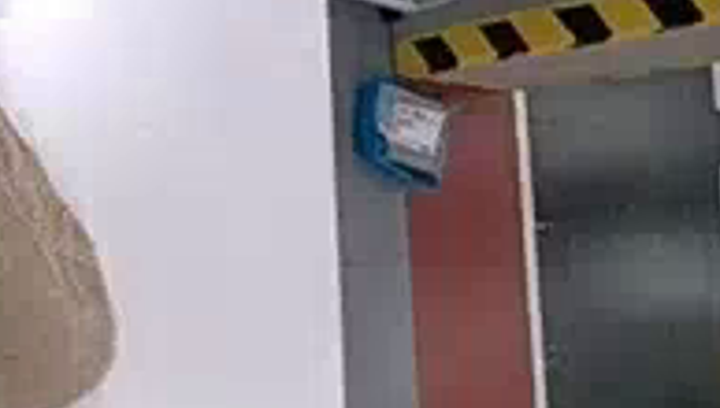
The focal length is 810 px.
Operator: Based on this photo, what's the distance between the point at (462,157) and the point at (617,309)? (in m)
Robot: 1.682
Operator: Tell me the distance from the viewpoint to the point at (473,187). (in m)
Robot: 2.664
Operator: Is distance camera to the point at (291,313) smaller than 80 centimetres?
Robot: yes
